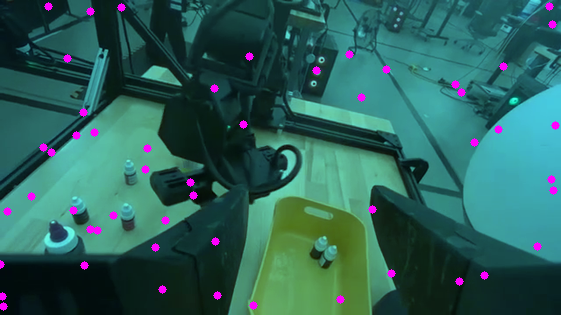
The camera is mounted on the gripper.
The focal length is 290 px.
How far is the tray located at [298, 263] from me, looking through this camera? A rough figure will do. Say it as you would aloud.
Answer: Four hundred forty-seven millimetres
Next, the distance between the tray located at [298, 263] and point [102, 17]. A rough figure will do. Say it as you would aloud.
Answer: Six hundred twenty-four millimetres
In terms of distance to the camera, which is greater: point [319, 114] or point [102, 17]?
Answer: Point [319, 114]
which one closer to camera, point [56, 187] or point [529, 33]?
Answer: Point [56, 187]
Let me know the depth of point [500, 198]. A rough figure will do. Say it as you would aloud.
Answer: Two hundred nineteen millimetres
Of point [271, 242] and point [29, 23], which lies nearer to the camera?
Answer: Point [271, 242]
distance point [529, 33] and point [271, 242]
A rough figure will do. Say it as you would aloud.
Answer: Four thousand four hundred eighty-four millimetres
